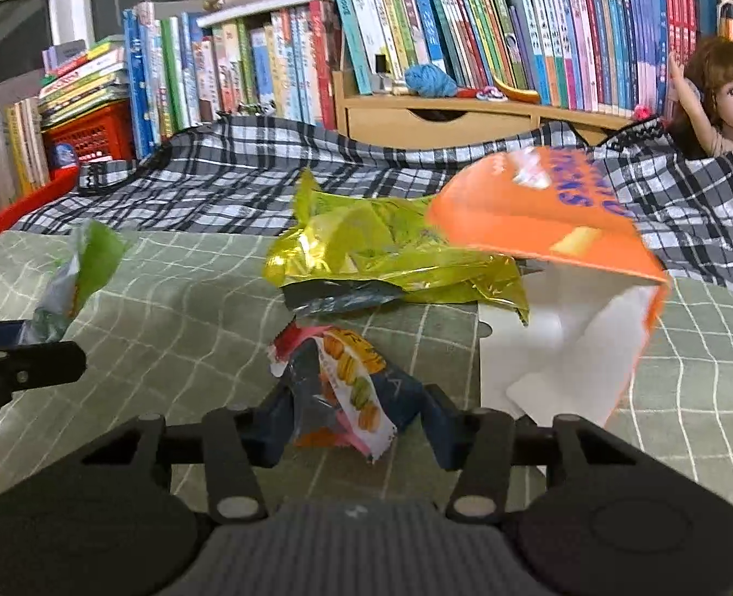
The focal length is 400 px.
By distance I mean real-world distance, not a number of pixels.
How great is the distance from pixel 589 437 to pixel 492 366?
0.424ft

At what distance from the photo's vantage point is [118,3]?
702 millimetres

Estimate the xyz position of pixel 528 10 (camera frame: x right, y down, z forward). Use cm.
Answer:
(20.2, -35.3, 37.8)

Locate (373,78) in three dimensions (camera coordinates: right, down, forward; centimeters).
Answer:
(1.1, -30.1, 50.1)

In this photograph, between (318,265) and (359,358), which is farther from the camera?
(318,265)

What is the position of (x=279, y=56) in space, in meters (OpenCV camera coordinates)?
(-0.124, -0.350, 0.504)

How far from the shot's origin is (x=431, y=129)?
477 mm

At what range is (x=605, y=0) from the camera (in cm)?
34.5

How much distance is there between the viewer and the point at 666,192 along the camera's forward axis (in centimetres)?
35.9

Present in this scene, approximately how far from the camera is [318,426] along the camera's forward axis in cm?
12.8

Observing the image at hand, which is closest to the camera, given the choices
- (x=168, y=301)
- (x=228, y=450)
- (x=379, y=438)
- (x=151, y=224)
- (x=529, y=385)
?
(x=228, y=450)

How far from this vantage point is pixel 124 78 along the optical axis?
19.98 inches

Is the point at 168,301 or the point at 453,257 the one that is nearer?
the point at 453,257

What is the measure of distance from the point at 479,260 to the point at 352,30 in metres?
0.431

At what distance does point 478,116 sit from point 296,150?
24.9 centimetres

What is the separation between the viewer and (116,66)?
0.492 m

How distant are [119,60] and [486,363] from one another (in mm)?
689

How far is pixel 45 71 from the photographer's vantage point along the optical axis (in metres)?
0.626

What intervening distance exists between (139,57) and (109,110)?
0.102 meters

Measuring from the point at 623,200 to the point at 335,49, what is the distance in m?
0.412

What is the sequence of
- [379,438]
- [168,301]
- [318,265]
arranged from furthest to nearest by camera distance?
[168,301], [318,265], [379,438]

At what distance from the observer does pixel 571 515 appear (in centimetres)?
5.0

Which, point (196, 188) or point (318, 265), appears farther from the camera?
point (196, 188)
